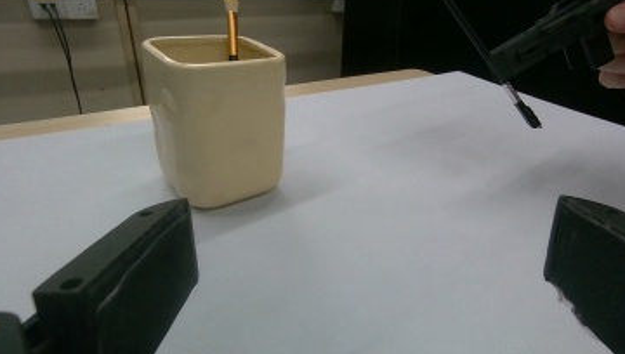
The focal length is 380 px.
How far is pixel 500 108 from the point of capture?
0.544 m

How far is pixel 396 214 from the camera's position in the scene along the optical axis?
30.0 centimetres

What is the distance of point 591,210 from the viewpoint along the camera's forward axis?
7.2 centimetres

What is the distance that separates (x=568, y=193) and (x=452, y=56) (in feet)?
3.647

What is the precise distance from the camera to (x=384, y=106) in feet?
1.690

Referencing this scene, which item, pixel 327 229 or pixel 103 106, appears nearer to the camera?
pixel 327 229

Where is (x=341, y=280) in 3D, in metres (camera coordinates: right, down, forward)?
(0.018, 0.065, 0.236)

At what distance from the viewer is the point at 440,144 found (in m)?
0.421

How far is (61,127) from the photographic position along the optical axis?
440 millimetres

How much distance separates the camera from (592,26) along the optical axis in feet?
0.865

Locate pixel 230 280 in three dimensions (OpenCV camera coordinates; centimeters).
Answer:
(-5.0, 6.3, 23.1)

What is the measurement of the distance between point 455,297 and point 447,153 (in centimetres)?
20.9

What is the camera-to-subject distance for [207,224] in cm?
27.5

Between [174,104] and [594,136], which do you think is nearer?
[174,104]

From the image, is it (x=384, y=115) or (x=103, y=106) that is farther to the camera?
(x=103, y=106)

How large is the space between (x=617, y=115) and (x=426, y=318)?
102.5 cm

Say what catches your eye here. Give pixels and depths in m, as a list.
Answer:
- cup (216,117): 0.249 m
